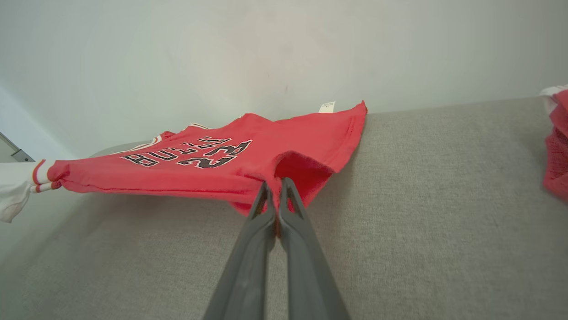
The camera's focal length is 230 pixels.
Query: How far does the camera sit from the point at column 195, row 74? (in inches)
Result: 22.5
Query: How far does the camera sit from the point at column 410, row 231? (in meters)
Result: 0.164
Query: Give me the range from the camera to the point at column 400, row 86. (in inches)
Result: 17.8
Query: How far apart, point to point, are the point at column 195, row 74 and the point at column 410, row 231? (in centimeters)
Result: 57.8
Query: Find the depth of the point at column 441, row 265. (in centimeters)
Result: 14.0
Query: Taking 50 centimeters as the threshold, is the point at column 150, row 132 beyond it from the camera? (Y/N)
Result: Y.
